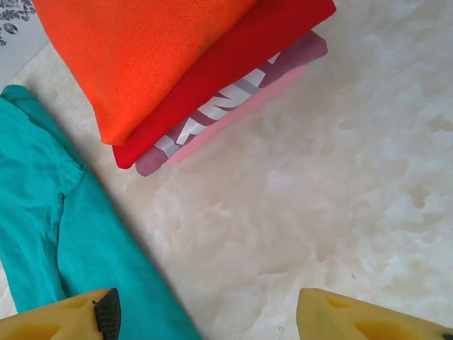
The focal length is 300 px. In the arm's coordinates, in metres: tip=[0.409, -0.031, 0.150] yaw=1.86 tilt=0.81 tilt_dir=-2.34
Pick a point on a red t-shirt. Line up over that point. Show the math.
Red t-shirt: at (245, 54)
Spot straight below the gripper: (296, 279)
Offset right in the picture ≈ -0.011 m
Offset up in the picture ≈ 0.144 m
Picture right, in the arm's axes = (cos(yaw), sin(yaw)) = (cos(1.86), sin(1.86)) = (-0.285, 0.958)
Picture up, in the arm's axes = (-sin(yaw), cos(yaw)) = (-0.958, -0.285)
Move = offset right × picture right + offset up × picture up = -0.011 × (-0.285, 0.958) + 0.144 × (-0.958, -0.285) = (-0.135, -0.052) m
Goal = tip + move = (0.409, -0.031) + (-0.135, -0.052) = (0.274, -0.083) m
Distance to move = √((-0.135)² + (-0.052)²) = 0.145 m
Lined up before moving (within 0.02 m)? 0.145 ≥ 0.02, so no
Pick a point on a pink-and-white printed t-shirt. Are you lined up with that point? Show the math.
Pink-and-white printed t-shirt: at (225, 100)
Spot straight below the gripper: (296, 279)
Offset right in the picture ≈ -0.031 m
Offset up in the picture ≈ 0.123 m
Picture right, in the arm's axes = (cos(yaw), sin(yaw)) = (cos(1.86), sin(1.86)) = (-0.285, 0.958)
Picture up, in the arm's axes = (-sin(yaw), cos(yaw)) = (-0.958, -0.285)
Move = offset right × picture right + offset up × picture up = -0.031 × (-0.285, 0.958) + 0.123 × (-0.958, -0.285) = (-0.109, -0.065) m
Goal = tip + move = (0.409, -0.031) + (-0.109, -0.065) = (0.300, -0.096) m
Distance to move = √((-0.109)² + (-0.065)²) = 0.127 m
Lined up (within 0.02 m)? 0.127 ≥ 0.02, so no
